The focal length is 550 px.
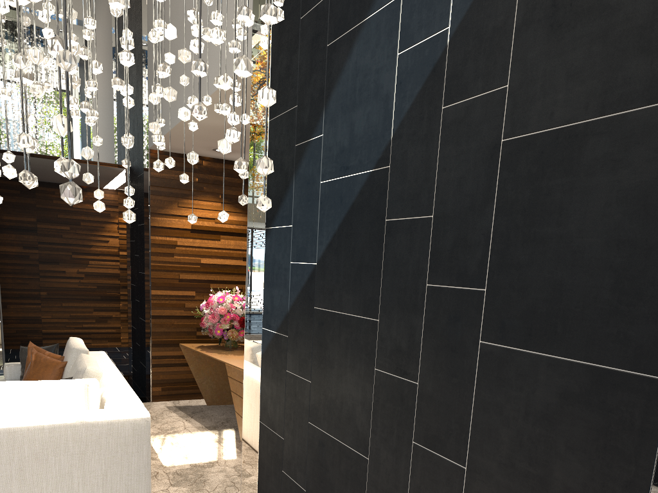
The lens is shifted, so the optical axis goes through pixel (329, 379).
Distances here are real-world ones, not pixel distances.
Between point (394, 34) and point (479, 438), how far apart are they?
56.4 inches

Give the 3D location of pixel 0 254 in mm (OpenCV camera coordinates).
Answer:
(-5400, -2059, 9120)

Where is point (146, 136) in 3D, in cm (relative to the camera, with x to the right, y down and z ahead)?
(-196, -262, 597)

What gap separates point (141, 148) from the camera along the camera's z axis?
6306 mm

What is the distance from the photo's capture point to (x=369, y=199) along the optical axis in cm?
213

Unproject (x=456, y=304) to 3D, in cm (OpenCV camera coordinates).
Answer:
(40, -23, 172)

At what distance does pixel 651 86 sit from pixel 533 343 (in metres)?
0.61

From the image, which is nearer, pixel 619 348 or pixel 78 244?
pixel 619 348

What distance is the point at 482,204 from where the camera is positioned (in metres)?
1.60

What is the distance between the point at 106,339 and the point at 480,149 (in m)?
9.67

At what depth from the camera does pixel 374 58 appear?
2.06 meters

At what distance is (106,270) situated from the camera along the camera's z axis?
9.90 metres

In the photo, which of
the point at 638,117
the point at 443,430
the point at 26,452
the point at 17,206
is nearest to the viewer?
the point at 638,117

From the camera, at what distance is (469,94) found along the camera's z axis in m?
1.63

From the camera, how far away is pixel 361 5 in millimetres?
2119

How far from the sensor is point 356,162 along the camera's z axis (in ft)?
7.21

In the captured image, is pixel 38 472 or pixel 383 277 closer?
pixel 383 277

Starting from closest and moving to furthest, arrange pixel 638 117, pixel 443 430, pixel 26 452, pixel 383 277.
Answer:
pixel 638 117 < pixel 443 430 < pixel 383 277 < pixel 26 452

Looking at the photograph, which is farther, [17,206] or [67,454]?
[17,206]

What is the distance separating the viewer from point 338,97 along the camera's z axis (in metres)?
2.30

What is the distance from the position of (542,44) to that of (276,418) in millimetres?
2143

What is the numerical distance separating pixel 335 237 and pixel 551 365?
4.11 feet

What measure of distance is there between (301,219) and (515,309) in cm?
145
